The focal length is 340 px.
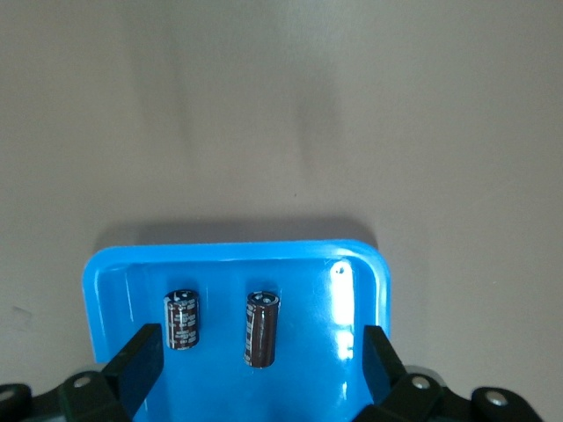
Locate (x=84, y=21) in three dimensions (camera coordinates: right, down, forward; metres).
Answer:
(-0.165, -0.160, 0.280)

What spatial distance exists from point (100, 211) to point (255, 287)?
6.26 inches

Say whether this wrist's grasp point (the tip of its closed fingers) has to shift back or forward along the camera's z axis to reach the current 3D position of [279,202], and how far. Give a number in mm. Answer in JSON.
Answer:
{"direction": "forward", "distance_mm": 138}

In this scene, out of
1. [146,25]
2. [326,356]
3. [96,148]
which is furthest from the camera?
[326,356]

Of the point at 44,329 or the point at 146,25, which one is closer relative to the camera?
the point at 146,25

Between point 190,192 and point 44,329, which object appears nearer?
point 190,192

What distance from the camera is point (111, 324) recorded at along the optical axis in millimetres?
309

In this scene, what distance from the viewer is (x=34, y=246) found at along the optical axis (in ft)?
1.060

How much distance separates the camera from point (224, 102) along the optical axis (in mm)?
287

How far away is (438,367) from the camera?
12.81 inches

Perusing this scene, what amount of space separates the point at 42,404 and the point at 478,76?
1.086ft

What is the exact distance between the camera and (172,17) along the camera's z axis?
0.904 feet

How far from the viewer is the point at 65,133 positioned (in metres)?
0.300

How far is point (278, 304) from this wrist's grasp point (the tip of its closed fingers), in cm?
13.8

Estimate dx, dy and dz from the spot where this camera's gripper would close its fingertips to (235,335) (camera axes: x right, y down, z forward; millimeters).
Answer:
(-37, 55, 165)

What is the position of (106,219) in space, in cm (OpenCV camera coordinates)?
(-16.5, 0.4, 31.4)

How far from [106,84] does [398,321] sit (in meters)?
0.335

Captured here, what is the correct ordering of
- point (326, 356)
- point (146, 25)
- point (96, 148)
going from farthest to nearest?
1. point (326, 356)
2. point (96, 148)
3. point (146, 25)

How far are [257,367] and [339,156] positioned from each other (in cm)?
19.9

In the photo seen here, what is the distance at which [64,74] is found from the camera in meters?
0.289

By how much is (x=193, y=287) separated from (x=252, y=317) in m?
0.068

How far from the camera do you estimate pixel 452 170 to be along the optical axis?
28.8 cm

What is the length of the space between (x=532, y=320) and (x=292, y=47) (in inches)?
12.72

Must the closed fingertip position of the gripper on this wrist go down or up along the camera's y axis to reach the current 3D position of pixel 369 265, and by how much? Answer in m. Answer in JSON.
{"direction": "up", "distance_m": 0.021}

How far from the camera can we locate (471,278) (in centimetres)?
30.6

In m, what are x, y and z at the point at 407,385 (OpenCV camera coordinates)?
(0.037, 0.052, 0.102)

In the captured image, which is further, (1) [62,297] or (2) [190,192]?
(1) [62,297]
